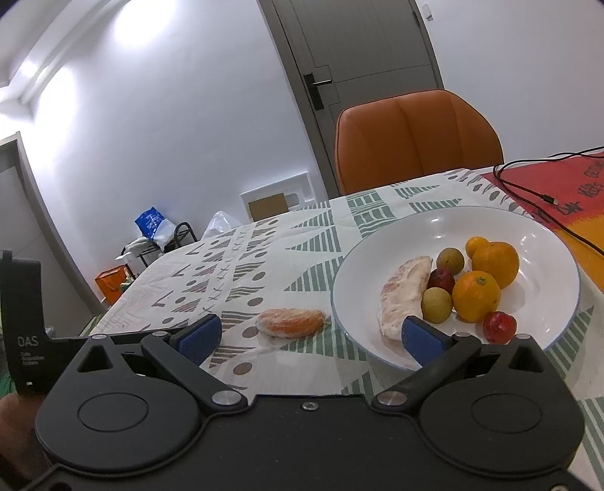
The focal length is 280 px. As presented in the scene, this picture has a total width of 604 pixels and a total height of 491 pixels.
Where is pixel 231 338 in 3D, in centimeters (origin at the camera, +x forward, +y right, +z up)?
(26.9, -8.1, -9.0)

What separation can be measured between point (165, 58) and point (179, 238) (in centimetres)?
125.4

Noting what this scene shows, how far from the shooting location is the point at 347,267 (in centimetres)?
25.1

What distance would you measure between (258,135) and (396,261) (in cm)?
155.9

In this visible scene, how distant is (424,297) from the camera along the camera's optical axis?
0.195 m

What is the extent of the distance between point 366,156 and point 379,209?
31.8 cm

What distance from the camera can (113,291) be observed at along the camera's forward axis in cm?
210.6

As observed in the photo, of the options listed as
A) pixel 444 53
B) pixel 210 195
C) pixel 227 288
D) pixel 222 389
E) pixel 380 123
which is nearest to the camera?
pixel 222 389

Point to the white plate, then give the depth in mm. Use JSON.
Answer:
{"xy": [544, 242], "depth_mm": 182}

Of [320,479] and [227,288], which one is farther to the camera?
[227,288]

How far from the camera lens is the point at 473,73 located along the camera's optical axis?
969mm

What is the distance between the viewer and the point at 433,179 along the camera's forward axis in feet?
1.494

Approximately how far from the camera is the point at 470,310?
0.570 ft

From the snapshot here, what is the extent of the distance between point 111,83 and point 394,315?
2304mm

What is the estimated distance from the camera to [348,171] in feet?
2.143

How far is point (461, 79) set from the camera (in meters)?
1.100

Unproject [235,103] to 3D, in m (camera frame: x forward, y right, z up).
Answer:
(1.507, -0.456, 0.884)

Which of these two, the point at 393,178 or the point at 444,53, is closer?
the point at 393,178
